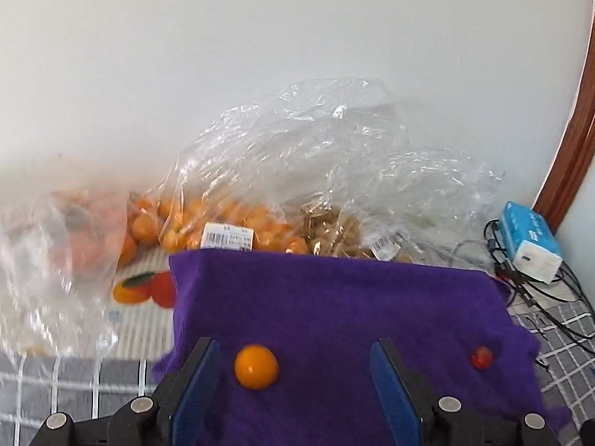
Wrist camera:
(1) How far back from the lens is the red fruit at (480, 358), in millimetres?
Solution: 257mm
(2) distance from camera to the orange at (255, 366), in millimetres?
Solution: 221mm
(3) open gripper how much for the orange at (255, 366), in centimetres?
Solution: 3.5cm
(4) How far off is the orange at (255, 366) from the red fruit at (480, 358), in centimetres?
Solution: 21.7cm
